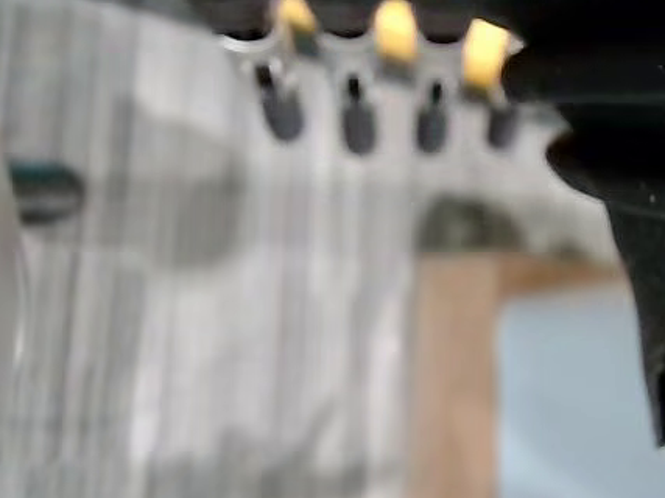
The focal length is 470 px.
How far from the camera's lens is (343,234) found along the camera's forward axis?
2.064 ft

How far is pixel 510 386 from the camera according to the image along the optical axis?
0.462 m

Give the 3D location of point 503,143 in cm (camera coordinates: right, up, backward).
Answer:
(6.6, 4.1, -17.5)

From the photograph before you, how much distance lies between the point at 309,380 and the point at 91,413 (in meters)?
0.238

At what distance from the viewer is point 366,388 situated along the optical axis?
0.635 m

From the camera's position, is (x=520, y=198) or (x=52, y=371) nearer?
(x=52, y=371)

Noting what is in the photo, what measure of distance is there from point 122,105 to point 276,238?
0.224 metres

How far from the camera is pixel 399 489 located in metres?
0.650

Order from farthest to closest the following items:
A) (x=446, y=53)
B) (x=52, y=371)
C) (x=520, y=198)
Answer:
(x=520, y=198), (x=52, y=371), (x=446, y=53)

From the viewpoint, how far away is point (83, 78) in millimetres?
521

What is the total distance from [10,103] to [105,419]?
1.105 feet

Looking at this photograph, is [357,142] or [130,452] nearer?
[357,142]

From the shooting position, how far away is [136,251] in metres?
0.539

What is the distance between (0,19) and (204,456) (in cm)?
50.8

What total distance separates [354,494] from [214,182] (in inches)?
17.28

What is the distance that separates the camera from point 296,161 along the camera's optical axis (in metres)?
0.607

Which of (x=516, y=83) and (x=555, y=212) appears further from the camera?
(x=555, y=212)

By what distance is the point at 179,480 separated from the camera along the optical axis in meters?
0.550

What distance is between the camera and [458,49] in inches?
5.54

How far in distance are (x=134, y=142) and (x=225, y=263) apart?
0.166m

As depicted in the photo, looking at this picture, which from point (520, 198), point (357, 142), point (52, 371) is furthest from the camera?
point (520, 198)

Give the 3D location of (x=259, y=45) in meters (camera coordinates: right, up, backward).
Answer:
(-0.021, 0.059, -0.138)

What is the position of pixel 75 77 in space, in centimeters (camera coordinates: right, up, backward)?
(-26.9, 18.2, -51.9)
